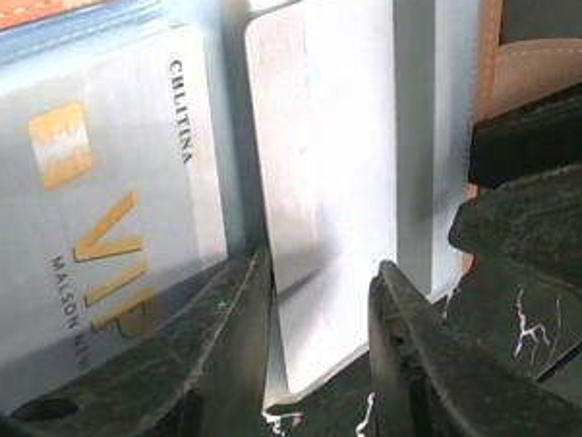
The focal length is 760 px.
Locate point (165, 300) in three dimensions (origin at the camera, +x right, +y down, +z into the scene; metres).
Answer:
(-0.022, 0.014, 0.133)

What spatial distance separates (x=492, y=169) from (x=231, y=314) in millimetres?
93

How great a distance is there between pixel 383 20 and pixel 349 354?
0.076 metres

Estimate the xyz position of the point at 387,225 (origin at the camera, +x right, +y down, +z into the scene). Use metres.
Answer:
(0.021, 0.001, 0.167)

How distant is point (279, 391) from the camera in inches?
6.59

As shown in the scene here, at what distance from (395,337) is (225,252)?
0.045 meters

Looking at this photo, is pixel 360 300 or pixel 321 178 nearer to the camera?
pixel 321 178

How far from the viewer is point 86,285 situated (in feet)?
0.398

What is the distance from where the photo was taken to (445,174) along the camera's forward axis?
0.176 m

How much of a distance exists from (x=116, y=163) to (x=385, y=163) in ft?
0.204

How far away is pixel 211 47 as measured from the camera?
0.404 ft

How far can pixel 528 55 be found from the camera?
18.6 cm

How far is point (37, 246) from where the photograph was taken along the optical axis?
114 millimetres

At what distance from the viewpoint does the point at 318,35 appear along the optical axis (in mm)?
134

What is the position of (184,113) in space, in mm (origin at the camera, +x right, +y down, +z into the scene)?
(-17, -17, 122)

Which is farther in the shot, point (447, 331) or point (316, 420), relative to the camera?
point (316, 420)

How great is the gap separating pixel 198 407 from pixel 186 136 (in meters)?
0.055

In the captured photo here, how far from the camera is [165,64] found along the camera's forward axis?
0.384ft

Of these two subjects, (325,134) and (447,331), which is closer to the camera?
(447,331)

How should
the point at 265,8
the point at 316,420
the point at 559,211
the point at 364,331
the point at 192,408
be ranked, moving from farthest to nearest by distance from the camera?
the point at 316,420, the point at 364,331, the point at 559,211, the point at 265,8, the point at 192,408

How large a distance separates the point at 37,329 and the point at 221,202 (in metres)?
0.037

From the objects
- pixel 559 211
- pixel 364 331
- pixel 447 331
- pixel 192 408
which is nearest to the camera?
pixel 192 408

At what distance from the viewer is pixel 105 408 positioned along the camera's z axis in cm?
7.9
